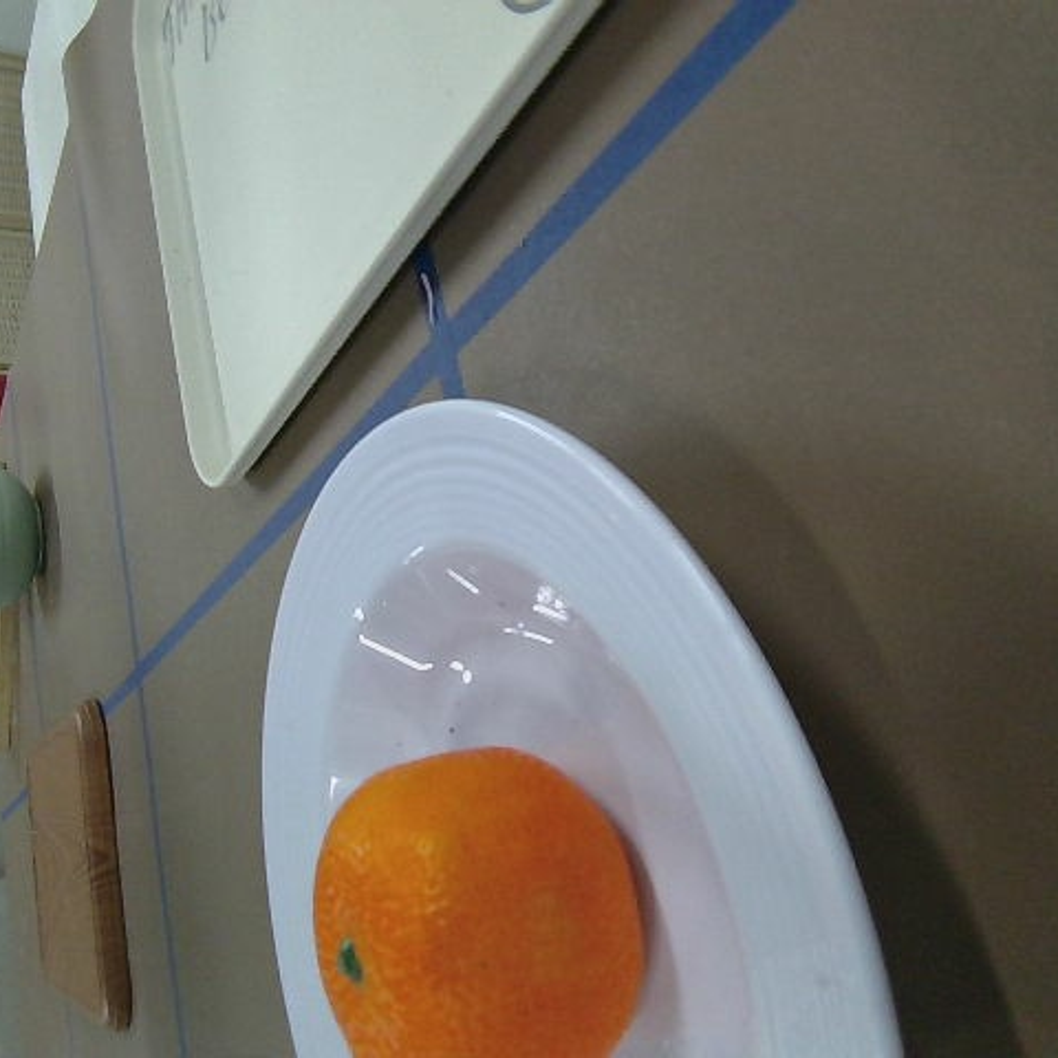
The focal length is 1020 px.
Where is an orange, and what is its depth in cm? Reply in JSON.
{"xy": [474, 913], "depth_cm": 17.8}
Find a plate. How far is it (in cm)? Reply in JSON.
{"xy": [490, 594], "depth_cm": 22.5}
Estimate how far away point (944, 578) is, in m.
0.153
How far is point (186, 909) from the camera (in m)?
0.537
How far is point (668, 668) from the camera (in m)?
0.156
